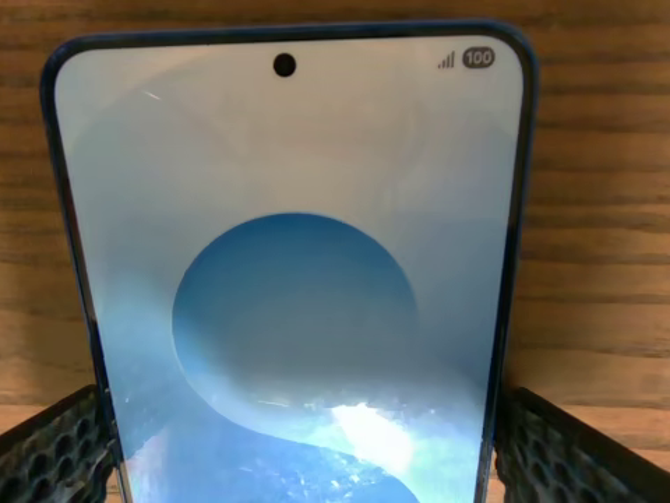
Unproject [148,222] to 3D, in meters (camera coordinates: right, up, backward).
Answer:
(-0.030, 0.005, -0.072)

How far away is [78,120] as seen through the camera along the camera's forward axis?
0.215ft

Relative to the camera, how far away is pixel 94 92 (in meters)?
0.065

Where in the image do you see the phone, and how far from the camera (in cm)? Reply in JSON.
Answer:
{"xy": [289, 210], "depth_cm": 7.3}

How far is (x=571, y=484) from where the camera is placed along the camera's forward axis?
0.244 ft

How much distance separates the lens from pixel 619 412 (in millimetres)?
101

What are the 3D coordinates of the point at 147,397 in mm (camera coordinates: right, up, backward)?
(-35, -27, -82)

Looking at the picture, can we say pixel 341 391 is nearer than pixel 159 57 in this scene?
No

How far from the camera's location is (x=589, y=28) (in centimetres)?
7.6

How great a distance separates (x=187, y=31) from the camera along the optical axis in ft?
0.216

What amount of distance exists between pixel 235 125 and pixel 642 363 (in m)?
0.094

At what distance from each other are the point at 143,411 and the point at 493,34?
0.087 m

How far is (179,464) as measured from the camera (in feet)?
0.287

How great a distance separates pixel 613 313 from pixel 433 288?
0.041 metres

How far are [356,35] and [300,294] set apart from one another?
0.041 m

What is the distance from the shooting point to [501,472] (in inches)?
3.96
